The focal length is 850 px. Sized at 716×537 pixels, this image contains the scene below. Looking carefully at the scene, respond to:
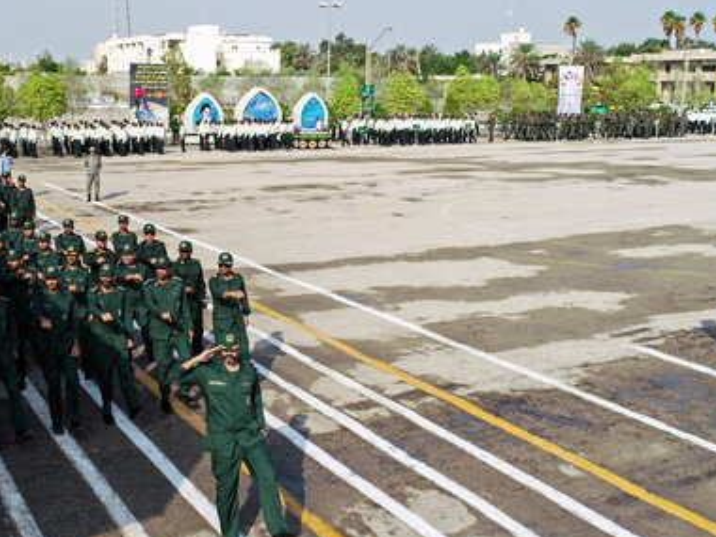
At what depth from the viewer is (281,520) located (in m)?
6.86

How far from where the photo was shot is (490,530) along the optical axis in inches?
287

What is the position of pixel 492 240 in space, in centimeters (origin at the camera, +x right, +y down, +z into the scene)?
(327, -69, 2106)

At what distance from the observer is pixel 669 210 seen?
26779 mm

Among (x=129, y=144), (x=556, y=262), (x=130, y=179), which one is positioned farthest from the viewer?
(x=129, y=144)

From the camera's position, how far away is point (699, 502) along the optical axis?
7983mm

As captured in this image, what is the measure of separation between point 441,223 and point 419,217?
110 centimetres

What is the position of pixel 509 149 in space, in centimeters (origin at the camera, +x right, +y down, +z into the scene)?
(947, -747, 5416)

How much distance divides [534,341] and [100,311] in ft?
21.2

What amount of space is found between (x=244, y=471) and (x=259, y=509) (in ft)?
2.98

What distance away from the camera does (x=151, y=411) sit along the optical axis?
9798 mm

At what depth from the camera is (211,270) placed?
55.9ft

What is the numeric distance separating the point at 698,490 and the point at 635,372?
3508 mm

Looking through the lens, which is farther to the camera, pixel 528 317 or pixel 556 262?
pixel 556 262

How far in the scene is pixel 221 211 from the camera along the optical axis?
2501cm

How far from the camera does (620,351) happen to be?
12.5 m

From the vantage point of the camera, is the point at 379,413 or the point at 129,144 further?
the point at 129,144

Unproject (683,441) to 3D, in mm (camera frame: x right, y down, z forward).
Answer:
(3447, 1844, 9341)

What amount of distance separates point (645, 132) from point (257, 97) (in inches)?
1320

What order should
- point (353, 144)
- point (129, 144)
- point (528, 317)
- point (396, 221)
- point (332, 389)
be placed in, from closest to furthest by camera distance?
point (332, 389)
point (528, 317)
point (396, 221)
point (129, 144)
point (353, 144)

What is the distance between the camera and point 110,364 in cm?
949

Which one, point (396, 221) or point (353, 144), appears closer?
point (396, 221)

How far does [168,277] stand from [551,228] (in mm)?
14775
